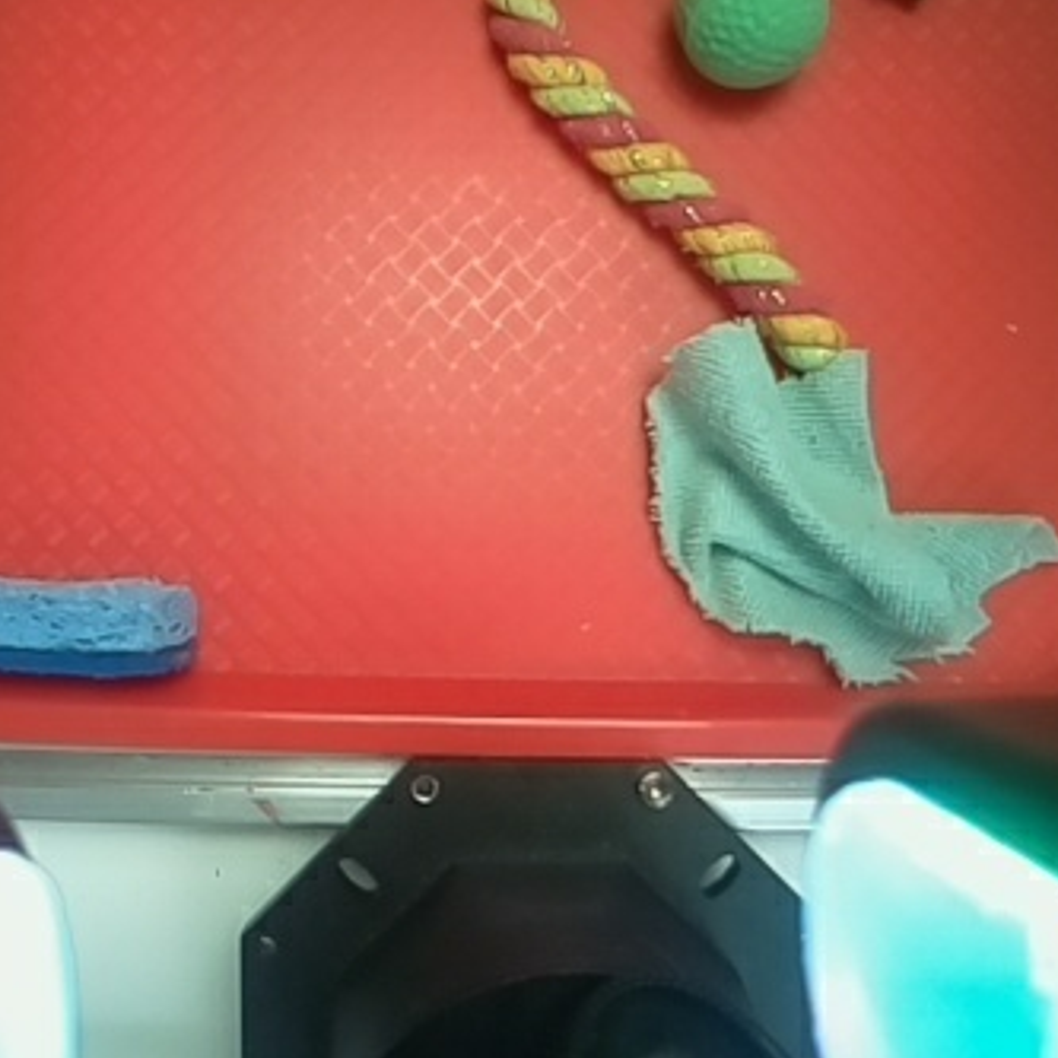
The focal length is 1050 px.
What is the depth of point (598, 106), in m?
0.283
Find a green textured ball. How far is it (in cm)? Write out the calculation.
Position in the image: (757, 7)
Opposite edges: (675, 7), (830, 7)
Apparent size = 830 - 675 = 155 px
Real size: about 4.1 cm
Distance = focal length * real size / apparent size = 1050 * 4.1 / 155 = 27.8 cm
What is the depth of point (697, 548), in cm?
28.0
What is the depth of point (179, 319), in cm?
29.4
